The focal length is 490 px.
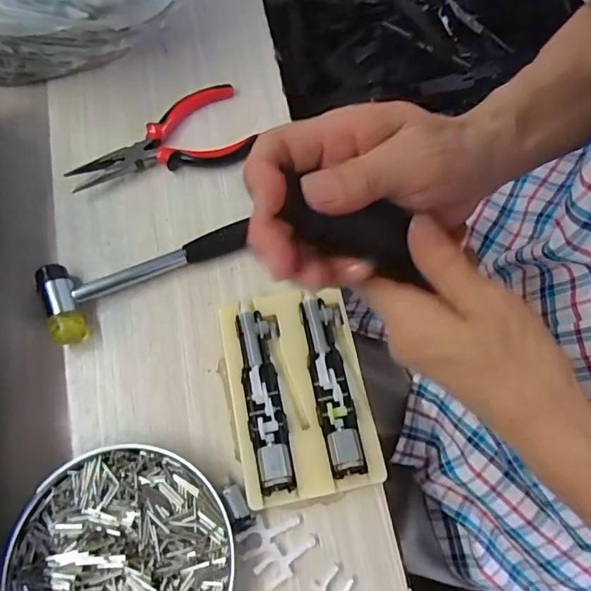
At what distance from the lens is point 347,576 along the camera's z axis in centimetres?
30.5

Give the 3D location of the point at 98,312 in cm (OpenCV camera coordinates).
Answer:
(-15.0, 1.3, 37.3)

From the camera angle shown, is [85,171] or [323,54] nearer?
[85,171]

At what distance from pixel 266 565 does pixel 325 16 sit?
0.625 meters

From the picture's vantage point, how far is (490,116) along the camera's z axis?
259 millimetres

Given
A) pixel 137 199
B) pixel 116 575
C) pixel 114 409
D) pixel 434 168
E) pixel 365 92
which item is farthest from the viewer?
pixel 365 92

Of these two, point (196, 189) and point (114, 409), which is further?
point (196, 189)

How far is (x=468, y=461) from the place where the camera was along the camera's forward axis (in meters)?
0.378

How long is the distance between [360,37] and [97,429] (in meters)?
0.540

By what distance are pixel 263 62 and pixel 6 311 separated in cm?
30.8

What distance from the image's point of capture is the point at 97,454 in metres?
0.311

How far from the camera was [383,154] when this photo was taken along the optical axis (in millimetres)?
221

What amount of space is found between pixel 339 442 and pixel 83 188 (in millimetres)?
283

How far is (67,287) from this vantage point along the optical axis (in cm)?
35.4

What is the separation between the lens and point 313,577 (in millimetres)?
306

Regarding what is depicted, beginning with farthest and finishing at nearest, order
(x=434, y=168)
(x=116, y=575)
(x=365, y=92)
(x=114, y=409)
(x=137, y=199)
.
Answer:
(x=365, y=92), (x=137, y=199), (x=114, y=409), (x=116, y=575), (x=434, y=168)

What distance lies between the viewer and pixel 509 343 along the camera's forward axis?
0.731ft

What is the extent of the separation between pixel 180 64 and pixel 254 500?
381 mm

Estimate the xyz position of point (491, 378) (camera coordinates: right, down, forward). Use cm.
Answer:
(8.9, 3.8, 22.2)

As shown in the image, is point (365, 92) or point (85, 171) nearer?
point (85, 171)

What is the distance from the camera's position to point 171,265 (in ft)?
1.226

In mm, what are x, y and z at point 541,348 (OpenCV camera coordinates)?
(112, 24, 221)

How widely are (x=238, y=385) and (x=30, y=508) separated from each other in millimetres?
145
